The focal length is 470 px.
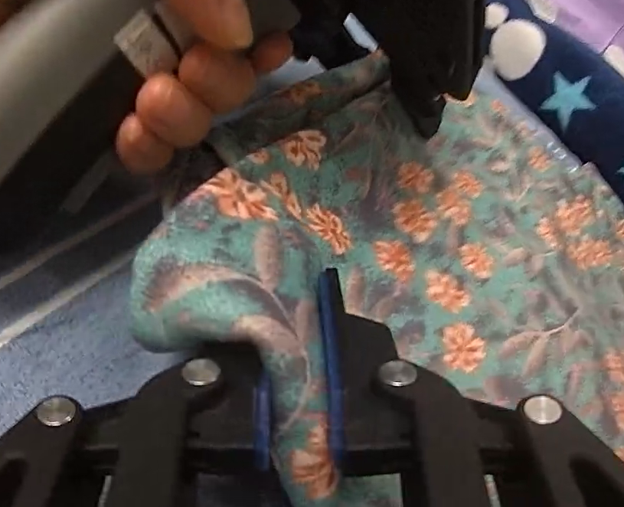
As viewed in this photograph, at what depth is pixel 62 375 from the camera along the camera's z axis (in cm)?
10.5

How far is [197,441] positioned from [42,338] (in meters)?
0.061

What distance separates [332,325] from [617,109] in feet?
1.303

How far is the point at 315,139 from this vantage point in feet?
0.506

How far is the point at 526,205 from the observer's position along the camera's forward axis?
0.219m

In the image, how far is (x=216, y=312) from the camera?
96 millimetres

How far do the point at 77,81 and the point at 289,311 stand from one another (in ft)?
0.216

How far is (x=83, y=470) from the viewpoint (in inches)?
2.68

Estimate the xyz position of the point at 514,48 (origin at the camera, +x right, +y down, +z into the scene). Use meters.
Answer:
(0.208, -0.197, 0.410)

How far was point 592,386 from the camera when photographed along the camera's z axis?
6.62 inches

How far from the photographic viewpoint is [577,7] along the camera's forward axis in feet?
2.582

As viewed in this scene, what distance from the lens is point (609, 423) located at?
162 millimetres

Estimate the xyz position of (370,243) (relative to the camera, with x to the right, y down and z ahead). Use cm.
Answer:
(1.9, -0.3, 15.4)

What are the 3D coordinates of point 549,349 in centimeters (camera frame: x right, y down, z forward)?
(9.2, 4.1, 16.7)

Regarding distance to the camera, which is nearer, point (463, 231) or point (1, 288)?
point (1, 288)

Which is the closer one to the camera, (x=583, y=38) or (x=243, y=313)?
(x=243, y=313)

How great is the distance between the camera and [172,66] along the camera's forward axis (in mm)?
96

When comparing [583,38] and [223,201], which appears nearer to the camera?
[223,201]

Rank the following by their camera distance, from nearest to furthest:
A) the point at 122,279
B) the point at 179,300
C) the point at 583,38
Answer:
the point at 179,300
the point at 122,279
the point at 583,38

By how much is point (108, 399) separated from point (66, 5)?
0.092m

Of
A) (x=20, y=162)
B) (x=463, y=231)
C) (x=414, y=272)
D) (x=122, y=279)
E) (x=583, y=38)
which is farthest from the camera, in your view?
(x=583, y=38)

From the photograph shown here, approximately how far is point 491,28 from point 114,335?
463 millimetres

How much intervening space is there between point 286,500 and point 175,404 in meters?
0.058
